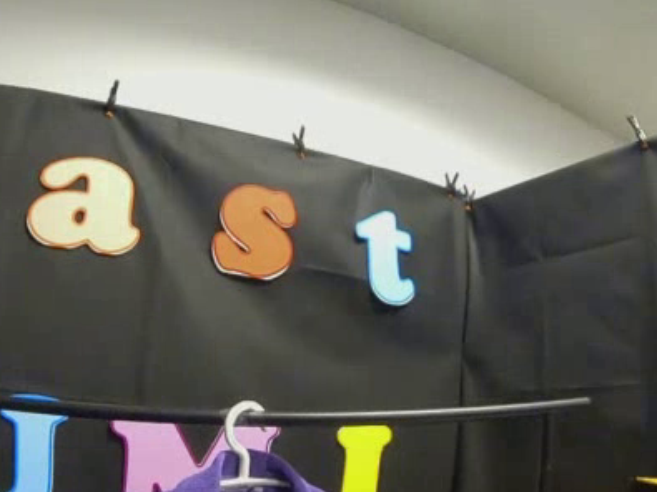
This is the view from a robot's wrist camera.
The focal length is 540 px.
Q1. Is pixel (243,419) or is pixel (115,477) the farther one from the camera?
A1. pixel (115,477)

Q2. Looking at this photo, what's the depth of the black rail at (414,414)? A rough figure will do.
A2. 53 cm

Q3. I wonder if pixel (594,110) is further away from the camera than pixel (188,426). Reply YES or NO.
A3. YES

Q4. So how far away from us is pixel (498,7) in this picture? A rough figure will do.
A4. 254 cm

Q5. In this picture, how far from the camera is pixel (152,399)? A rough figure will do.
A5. 91 cm

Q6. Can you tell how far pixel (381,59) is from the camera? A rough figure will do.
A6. 259 cm

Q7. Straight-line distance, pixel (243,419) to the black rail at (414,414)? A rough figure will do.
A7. 18 cm

